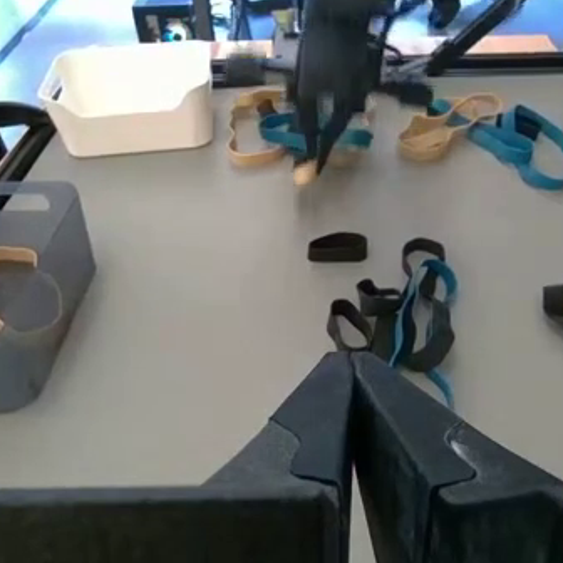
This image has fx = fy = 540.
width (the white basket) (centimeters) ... 18.5
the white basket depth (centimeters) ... 73.8
